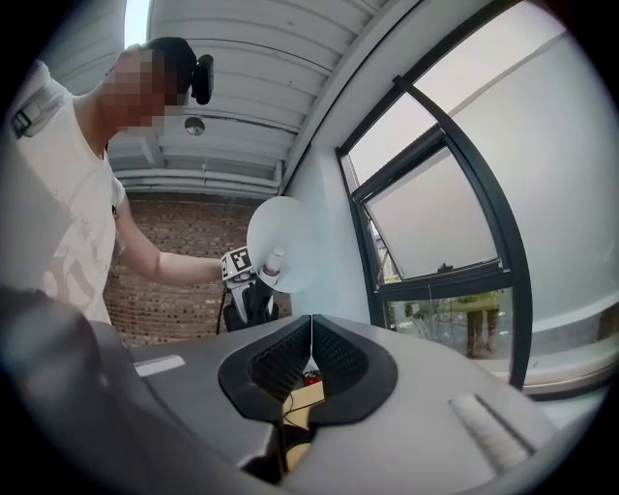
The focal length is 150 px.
the point at <301, 142>-the point at <352, 278> closer to camera	the point at <352, 278>
measured depth of the point at <298, 112>	125 centimeters
the point at <357, 243> depth estimate	116 centimeters
the point at <279, 166> depth (from camera)	191 centimeters
